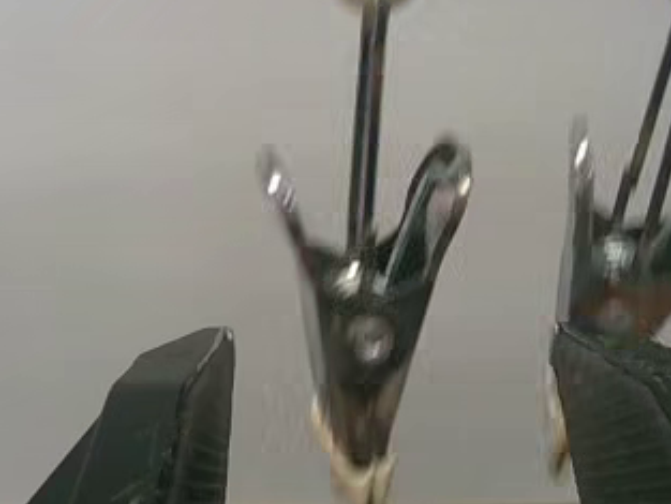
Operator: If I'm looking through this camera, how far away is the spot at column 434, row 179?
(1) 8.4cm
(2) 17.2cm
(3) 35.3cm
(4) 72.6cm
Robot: 2
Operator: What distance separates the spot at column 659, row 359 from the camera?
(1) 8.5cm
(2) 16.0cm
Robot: 1
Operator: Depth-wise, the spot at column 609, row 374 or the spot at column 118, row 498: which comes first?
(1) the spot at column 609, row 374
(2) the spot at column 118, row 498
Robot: 2
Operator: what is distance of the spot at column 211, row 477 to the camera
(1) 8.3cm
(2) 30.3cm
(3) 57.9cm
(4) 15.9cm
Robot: 1
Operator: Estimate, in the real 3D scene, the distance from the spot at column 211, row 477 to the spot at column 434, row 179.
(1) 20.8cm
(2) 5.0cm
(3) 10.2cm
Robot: 3
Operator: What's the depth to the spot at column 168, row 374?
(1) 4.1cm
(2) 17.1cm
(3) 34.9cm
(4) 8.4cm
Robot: 4
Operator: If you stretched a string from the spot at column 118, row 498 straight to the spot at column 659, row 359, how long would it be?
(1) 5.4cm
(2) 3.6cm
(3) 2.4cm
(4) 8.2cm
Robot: 1
